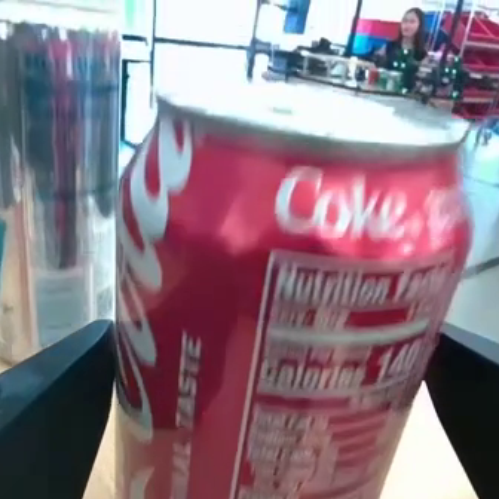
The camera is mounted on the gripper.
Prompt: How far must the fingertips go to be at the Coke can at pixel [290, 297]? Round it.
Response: ~2 inches.

